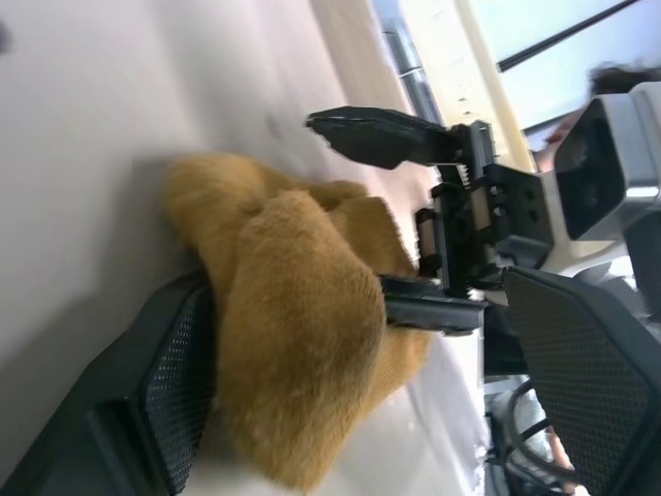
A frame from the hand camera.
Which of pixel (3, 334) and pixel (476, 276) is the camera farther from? pixel (476, 276)
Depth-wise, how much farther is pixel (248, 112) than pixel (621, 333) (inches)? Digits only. 3.8
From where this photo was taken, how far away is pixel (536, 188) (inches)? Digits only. 6.5
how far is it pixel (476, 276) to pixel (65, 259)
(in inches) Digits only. 5.4
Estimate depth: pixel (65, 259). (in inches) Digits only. 3.0
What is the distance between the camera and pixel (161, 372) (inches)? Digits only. 2.5
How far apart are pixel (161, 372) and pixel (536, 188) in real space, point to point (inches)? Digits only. 6.1
